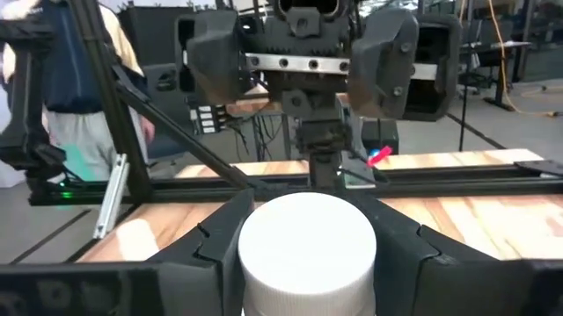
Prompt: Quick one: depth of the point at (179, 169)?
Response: The distance from the camera to the point at (179, 169) is 70.1 centimeters.

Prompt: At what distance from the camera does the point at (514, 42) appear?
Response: In camera coordinates, the point at (514, 42) has a depth of 334.9 centimeters.

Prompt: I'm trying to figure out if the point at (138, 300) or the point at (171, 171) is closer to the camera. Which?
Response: The point at (138, 300) and the point at (171, 171) differ in depth, and the closer of them is the point at (138, 300).

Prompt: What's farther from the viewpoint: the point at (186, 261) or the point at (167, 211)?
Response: Of the point at (186, 261) and the point at (167, 211), the more distant from the viewpoint is the point at (167, 211).

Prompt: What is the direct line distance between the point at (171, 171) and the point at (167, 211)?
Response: Going straight from the point at (171, 171) to the point at (167, 211) covers 17.6 centimeters.

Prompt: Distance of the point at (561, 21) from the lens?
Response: The distance between the lens and the point at (561, 21) is 347.8 centimeters.

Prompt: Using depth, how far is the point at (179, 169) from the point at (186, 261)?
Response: The straight-line distance between the point at (179, 169) and the point at (186, 261) is 68.2 centimeters.

